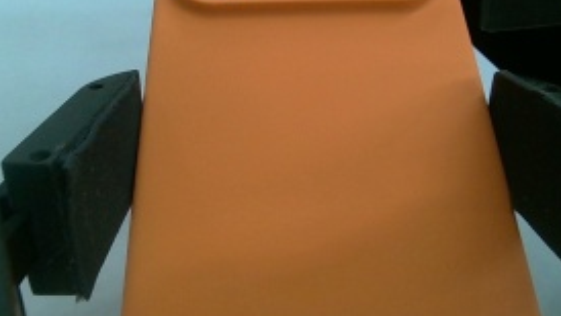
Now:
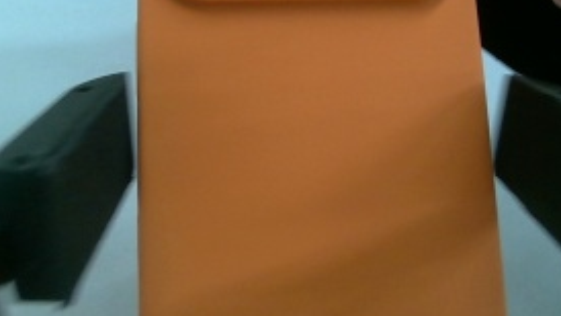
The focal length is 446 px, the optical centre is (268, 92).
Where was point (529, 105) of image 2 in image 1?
on the gripper
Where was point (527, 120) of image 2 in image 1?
on the gripper
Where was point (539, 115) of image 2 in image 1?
on the gripper
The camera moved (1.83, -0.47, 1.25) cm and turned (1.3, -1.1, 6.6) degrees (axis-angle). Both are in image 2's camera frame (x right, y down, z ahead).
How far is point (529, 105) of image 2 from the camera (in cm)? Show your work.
Same point in image 1: it moves with the camera, so can't triangulate
Estimated depth ≈ 8.5 cm
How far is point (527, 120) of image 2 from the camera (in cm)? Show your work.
Same point in image 1: it moves with the camera, so can't triangulate
Estimated depth ≈ 8.6 cm
